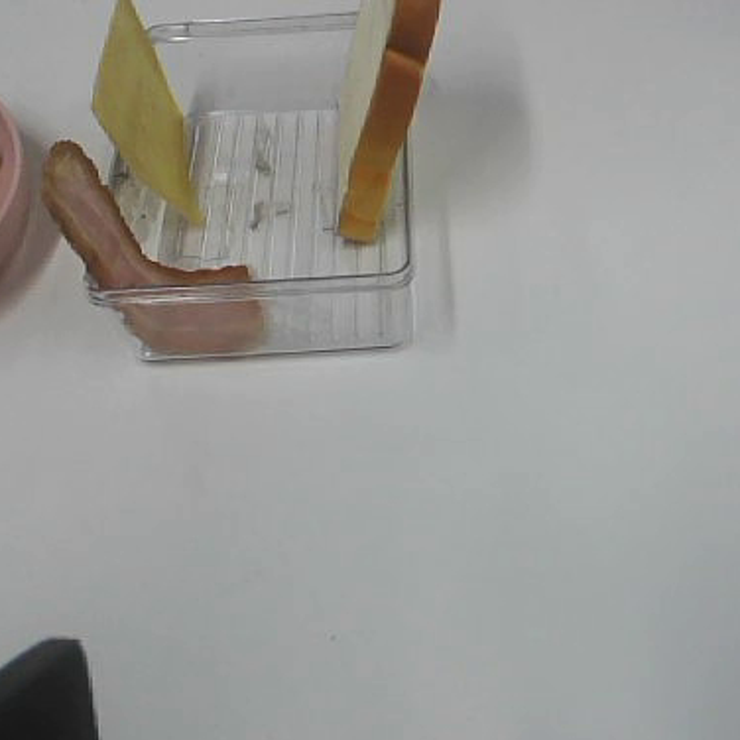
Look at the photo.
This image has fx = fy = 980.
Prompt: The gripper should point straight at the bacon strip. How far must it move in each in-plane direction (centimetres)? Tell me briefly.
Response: That's 13.4 centimeters to the left and 2.0 centimeters up.

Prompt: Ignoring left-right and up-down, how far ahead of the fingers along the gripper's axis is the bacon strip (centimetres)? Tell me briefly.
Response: Approximately 29.7 centimeters.

